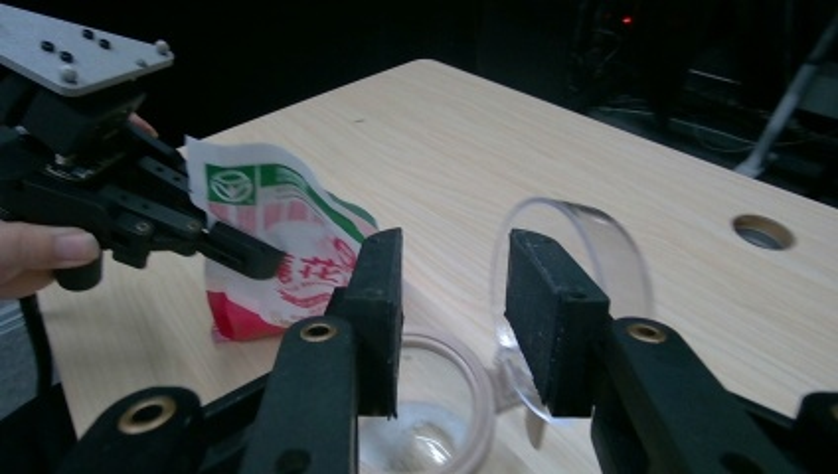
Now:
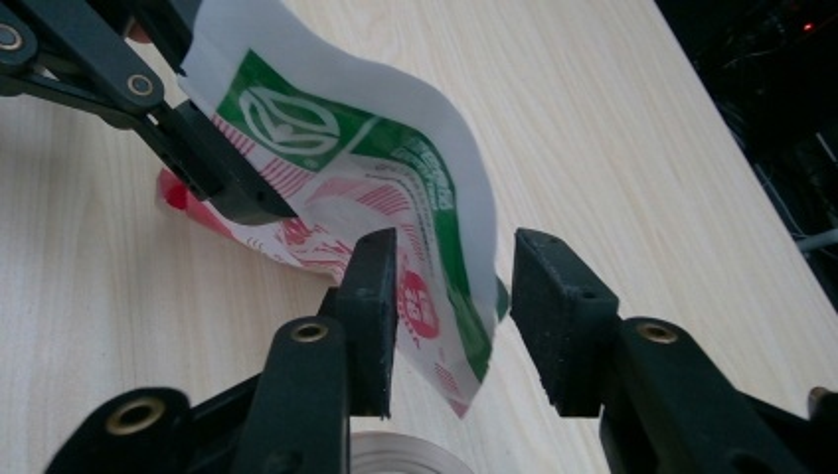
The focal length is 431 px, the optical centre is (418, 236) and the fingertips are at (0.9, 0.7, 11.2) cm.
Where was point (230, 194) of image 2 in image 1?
[250, 261]
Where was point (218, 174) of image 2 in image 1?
[240, 250]
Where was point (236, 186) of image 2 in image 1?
[251, 252]
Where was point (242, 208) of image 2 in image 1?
[258, 265]
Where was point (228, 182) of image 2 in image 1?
[247, 252]
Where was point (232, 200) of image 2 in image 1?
[252, 264]
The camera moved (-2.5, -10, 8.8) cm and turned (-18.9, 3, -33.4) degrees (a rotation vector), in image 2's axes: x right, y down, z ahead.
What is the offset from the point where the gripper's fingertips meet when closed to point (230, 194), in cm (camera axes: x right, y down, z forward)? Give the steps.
In image 1: (250, 261)
Lens distortion: small
Without the rotation = (250, 261) rotated by (18.9, -3, 33.4) degrees = (269, 7)
Shift in y = 7 − 194 = -187 px
Pixels from centre = 7 − 236 = -229 px
Depth = (focal length × move down − pixels from centre × move ahead) / shift = (431 × (-10) − (-229) × 8.8) / (-187) = (-4310 − (-2015.2)) / (-187) = -2294.8 / (-187) = 12.3 cm
Right of the camera = (x − centre x) × depth / focal length = (230 − 418) × 12.3 / 431 = -5.4 cm
Down from the camera = (y − centre y) × depth / focal length = (194 − 236) × 12.3 / 431 = -1.2 cm
Offset = (right, down, depth) − fingertips = (-5.4, -1.2, 12.3) − (0.9, 0.7, 11.2) = (-6.3, -1.9, 1.1) cm
Between the fingers? no
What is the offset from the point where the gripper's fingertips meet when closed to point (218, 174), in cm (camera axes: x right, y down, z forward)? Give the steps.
In image 1: (240, 250)
Lens distortion: small
Without the rotation = (240, 250) rotated by (18.9, -3, 33.4) degrees = (265, -11)
Shift in y = -11 − 174 = -185 px
Pixels from centre = -11 − 236 = -247 px
Depth = (focal length × move down − pixels from centre × move ahead) / shift = (431 × (-10) − (-247) × 8.8) / (-185) = (-4310 − (-2173.6)) / (-185) = -2136.4 / (-185) = 11.5 cm
Right of the camera = (x − centre x) × depth / focal length = (218 − 418) × 11.5 / 431 = -5.3 cm
Down from the camera = (y − centre y) × depth / focal length = (174 − 236) × 11.5 / 431 = -1.7 cm
Offset = (right, down, depth) − fingertips = (-5.3, -1.7, 11.5) − (0.9, 0.7, 11.2) = (-6.2, -2.4, 0.3) cm
Between the fingers? no
